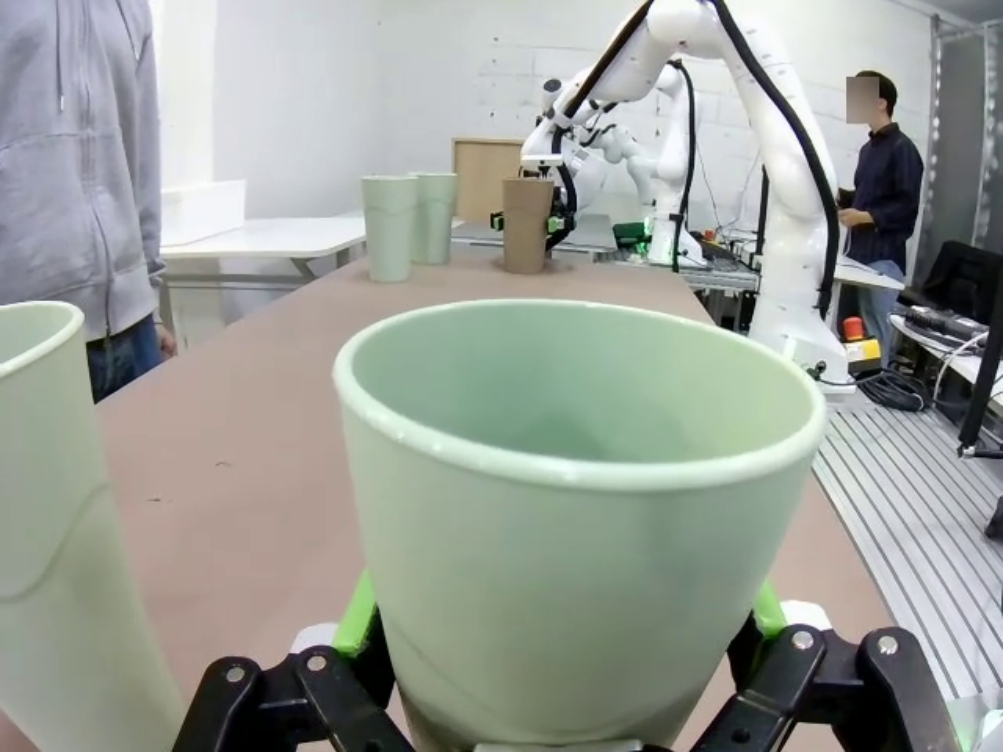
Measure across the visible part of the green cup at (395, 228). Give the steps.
Real size ≈ 8.0 cm
Edge pixels: (365, 228), (417, 228)
Apparent size = 417 - 365 = 52 px
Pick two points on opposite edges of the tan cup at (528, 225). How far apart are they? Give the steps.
Real size ≈ 7.0 cm
Edge pixels: (505, 225), (546, 225)
Apparent size = 546 - 505 = 41 px
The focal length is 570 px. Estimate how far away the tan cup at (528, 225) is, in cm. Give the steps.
Depth = focal length * real size / apparent size = 570 * 7.0 / 41 = 97.3 cm
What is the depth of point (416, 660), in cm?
8.9
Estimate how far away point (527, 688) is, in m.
0.079
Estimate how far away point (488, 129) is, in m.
3.411
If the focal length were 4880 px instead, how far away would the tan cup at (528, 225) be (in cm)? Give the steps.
Depth = focal length * real size / apparent size = 4880 * 7.0 / 41 = 833.2 cm
